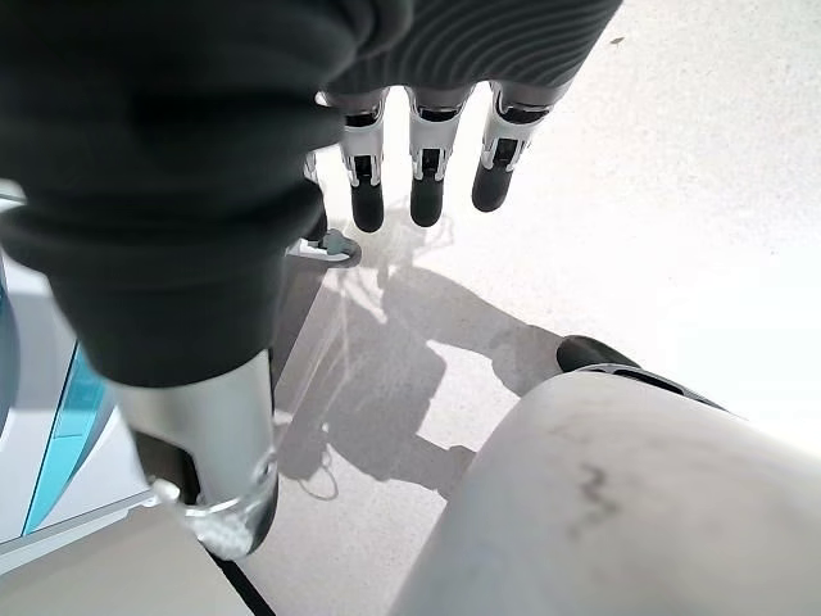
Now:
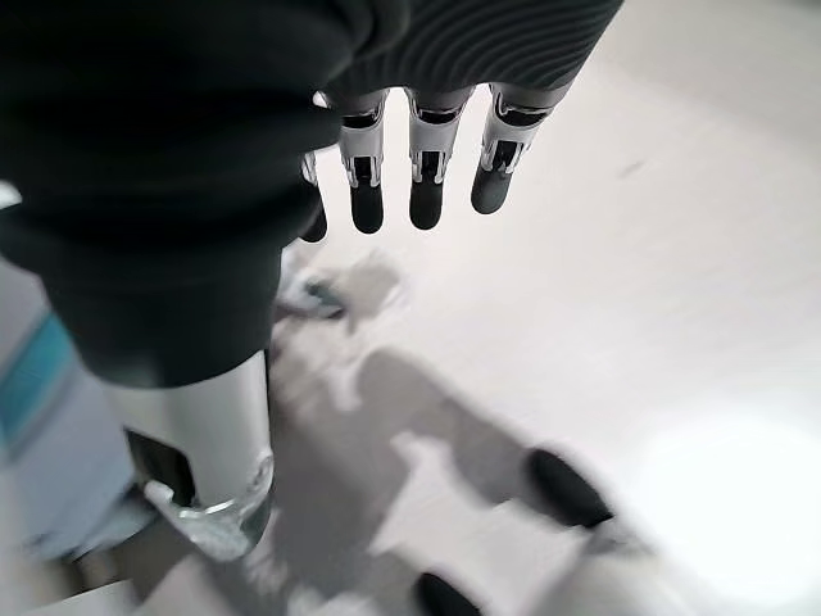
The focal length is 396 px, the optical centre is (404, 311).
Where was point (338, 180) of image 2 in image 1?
hidden
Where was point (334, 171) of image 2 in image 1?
hidden
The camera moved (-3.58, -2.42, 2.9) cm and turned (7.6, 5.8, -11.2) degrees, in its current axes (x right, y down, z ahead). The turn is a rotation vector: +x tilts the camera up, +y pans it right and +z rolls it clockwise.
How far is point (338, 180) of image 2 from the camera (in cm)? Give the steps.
Same point in image 1: hidden, so can't triangulate
Depth by eye: about 84.5 cm
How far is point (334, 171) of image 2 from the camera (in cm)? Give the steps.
Same point in image 1: hidden, so can't triangulate
Depth by eye: about 85.1 cm
